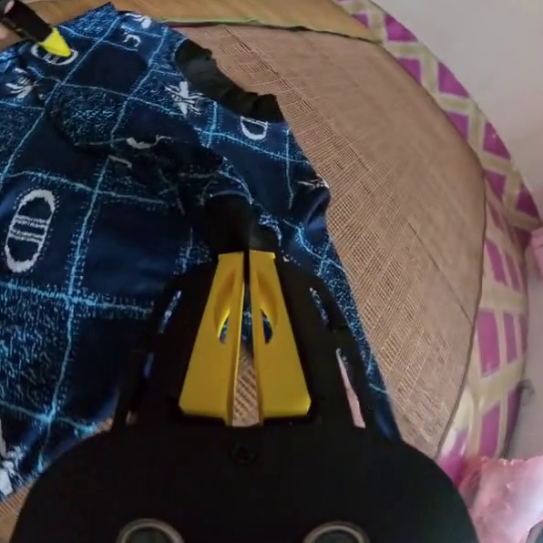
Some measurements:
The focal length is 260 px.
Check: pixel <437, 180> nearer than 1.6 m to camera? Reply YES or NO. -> YES
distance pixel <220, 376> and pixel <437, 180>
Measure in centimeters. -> 84.9 cm
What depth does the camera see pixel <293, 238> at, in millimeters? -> 310 mm
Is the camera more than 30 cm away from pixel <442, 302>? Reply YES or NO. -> YES
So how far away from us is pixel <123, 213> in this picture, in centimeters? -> 23.7 cm
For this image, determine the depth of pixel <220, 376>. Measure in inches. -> 2.7 in
